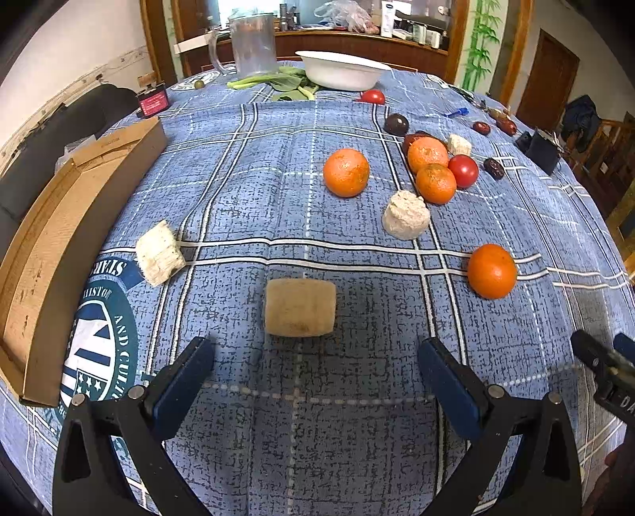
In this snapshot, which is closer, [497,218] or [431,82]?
[497,218]

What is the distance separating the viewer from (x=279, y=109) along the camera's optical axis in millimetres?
245

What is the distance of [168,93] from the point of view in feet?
1.21

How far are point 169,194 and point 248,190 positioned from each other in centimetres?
7.6

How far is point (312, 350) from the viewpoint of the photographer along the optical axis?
110 millimetres

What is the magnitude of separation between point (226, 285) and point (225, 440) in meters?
0.08

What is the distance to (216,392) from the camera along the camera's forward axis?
0.10 metres

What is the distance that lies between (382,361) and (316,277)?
5.6cm

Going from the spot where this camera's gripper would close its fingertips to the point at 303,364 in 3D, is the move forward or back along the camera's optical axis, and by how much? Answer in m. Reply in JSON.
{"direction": "back", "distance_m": 0.025}

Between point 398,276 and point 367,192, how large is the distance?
0.07m

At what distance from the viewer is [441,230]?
5.98 inches

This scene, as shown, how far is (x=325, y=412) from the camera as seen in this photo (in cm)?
9.4

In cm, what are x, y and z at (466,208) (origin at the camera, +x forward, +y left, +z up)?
(16.5, -12.1, 4.7)

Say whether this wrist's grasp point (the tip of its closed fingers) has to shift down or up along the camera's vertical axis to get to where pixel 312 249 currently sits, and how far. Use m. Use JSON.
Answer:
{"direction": "up", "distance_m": 0.045}

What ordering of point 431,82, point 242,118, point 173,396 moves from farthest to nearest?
1. point 431,82
2. point 242,118
3. point 173,396

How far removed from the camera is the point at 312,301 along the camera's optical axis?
99mm

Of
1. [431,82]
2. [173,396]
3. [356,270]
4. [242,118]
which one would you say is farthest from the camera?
[431,82]

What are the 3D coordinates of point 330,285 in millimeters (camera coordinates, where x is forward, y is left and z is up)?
(105, -6, -8)

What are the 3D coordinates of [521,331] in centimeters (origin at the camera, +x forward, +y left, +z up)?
(10.9, -12.8, -4.0)

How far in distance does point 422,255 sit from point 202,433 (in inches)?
6.16

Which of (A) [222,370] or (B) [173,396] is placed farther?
(A) [222,370]

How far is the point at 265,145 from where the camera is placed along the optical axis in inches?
8.08

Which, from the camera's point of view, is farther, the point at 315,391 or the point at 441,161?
the point at 441,161

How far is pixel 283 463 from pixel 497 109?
2.259 ft

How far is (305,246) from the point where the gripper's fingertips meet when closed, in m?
0.05

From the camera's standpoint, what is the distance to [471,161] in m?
0.16

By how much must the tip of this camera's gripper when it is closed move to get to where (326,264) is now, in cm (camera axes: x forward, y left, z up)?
(0.5, -0.6, 3.6)
